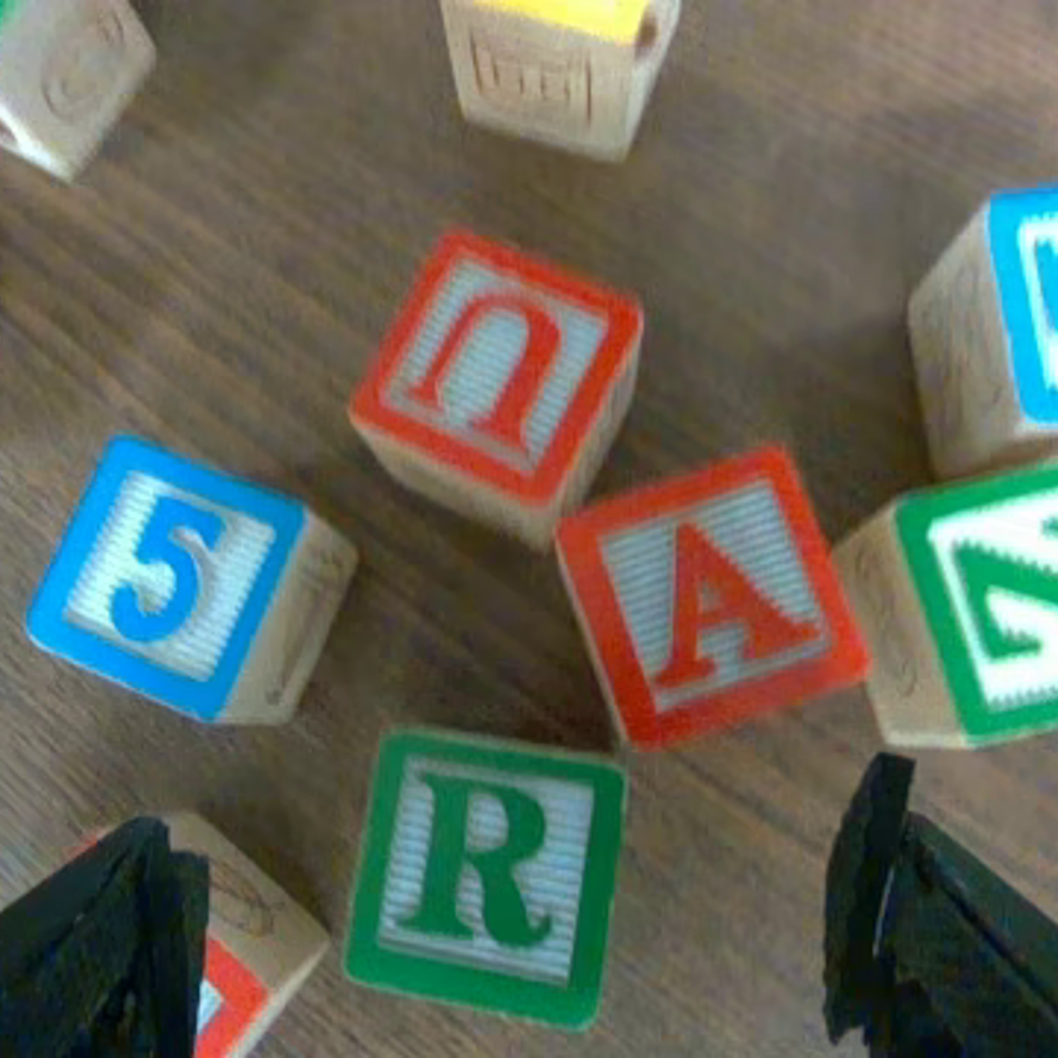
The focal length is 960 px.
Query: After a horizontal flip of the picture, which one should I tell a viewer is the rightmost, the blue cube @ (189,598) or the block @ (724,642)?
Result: The blue cube.
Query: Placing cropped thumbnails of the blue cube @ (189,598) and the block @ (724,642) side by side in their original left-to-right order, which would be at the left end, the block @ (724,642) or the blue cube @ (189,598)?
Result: The blue cube.
